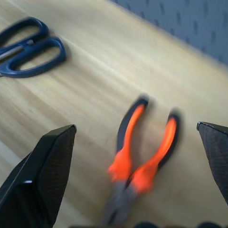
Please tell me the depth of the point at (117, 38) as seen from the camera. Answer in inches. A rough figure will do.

The depth is 10 inches.

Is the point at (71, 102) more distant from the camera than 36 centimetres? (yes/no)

no

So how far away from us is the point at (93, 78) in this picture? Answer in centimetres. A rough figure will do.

22 centimetres.

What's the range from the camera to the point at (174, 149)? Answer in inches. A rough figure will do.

Roughly 8 inches from the viewpoint.

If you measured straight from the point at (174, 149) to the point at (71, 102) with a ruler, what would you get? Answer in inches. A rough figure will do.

About 5 inches, straight-line.

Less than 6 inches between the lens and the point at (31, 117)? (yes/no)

no

